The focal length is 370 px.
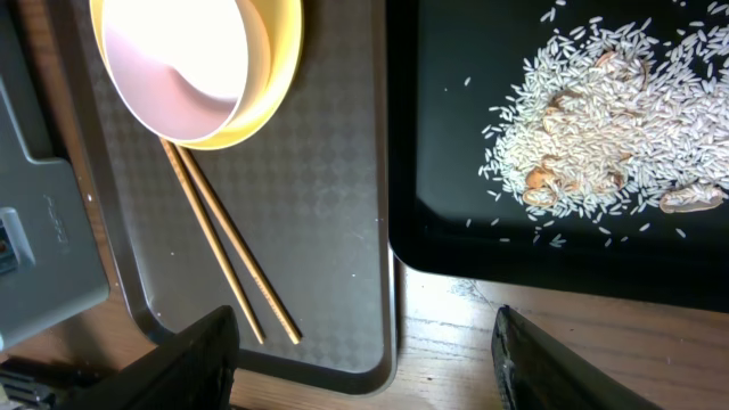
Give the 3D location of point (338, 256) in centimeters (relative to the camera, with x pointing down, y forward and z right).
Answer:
(4.4, 30.2, -1.8)

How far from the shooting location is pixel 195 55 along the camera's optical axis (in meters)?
0.29

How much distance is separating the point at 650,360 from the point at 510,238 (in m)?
0.12

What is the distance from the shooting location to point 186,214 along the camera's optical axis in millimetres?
344

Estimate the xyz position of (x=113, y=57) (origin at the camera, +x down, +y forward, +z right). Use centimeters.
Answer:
(-10.2, 25.6, -17.3)

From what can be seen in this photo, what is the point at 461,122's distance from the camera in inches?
9.41

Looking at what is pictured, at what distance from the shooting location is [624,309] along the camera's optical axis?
0.24 meters

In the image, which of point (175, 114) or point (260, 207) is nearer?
point (175, 114)

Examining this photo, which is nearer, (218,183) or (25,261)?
(218,183)

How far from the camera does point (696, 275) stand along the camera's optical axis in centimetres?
21.5

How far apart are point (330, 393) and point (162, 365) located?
303 mm

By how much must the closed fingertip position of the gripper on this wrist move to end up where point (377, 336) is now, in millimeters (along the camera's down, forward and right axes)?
(78, 218, 14)

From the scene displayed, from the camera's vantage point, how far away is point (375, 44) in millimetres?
242

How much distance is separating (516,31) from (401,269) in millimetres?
180

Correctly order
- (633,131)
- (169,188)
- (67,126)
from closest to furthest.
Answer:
(633,131) → (169,188) → (67,126)

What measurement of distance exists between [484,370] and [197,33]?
13.56 inches

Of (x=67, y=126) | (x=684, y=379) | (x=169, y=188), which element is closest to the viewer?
(x=684, y=379)

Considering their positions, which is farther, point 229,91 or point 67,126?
point 67,126

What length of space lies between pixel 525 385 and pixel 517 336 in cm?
1.0

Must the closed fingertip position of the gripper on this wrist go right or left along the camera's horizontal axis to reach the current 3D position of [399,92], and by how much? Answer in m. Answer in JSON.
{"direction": "right", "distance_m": 0.025}

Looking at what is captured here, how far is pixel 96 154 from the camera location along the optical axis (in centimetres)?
35.0

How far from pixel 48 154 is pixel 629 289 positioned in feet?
1.66

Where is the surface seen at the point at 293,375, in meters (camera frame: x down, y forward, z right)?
(0.165, 0.354, -0.065)

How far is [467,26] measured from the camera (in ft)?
0.73

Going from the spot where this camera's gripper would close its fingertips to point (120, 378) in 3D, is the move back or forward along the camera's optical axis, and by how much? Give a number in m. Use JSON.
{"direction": "back", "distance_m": 0.031}

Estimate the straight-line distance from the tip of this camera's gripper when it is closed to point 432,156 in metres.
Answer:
0.18

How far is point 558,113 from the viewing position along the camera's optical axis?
208 mm
